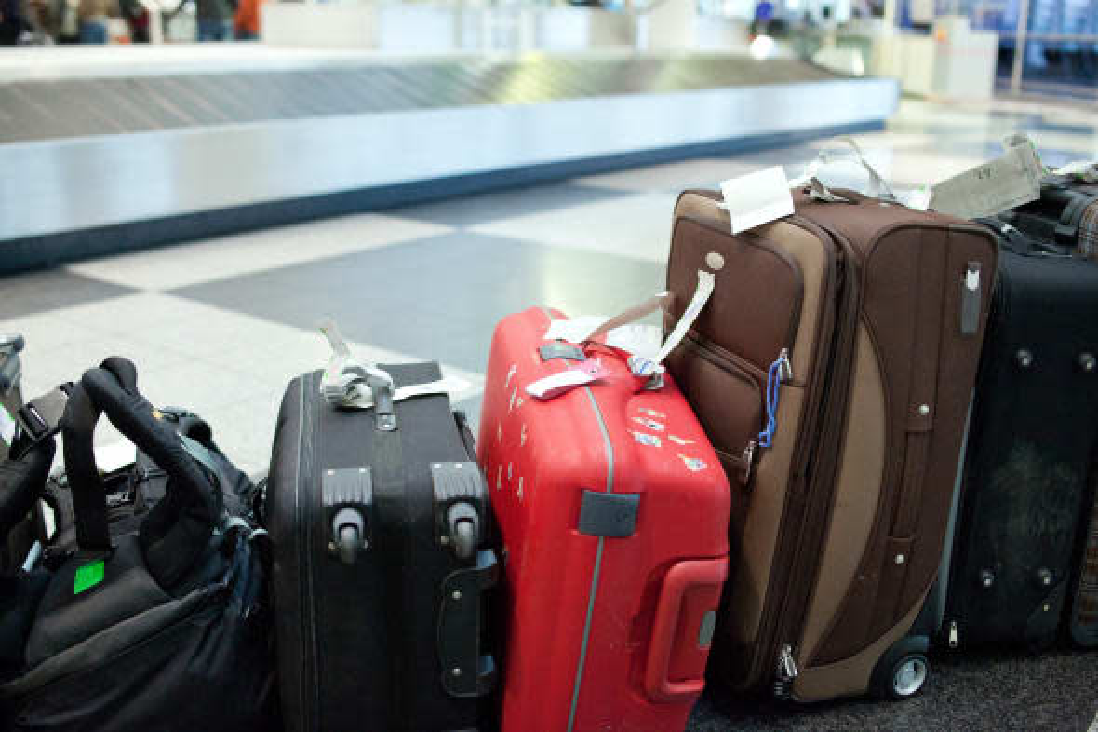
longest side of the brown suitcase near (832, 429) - 0.70 m.
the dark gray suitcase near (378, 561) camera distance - 2.03 m.
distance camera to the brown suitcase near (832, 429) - 2.16 m.
